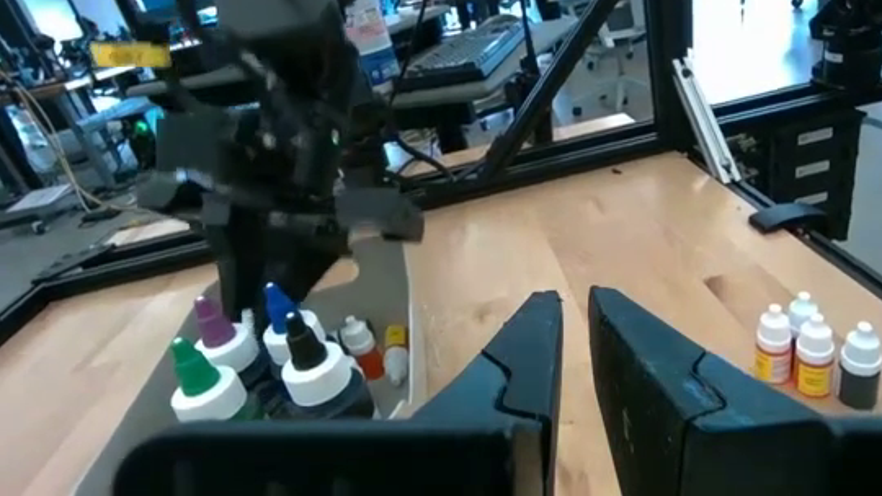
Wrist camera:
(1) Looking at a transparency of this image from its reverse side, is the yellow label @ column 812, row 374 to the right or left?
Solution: left
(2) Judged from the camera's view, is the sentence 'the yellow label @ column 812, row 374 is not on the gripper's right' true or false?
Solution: false
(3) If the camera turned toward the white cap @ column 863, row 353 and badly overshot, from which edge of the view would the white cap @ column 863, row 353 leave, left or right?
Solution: left
